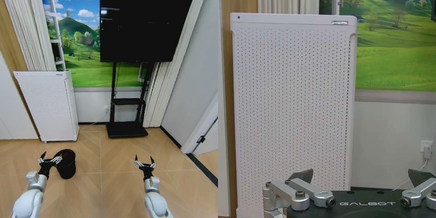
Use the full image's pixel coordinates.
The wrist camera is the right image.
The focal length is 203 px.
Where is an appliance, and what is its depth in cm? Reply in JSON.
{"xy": [293, 113], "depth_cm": 91.6}
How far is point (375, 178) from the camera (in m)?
1.48
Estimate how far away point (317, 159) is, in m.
0.94
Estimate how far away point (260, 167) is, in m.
0.96
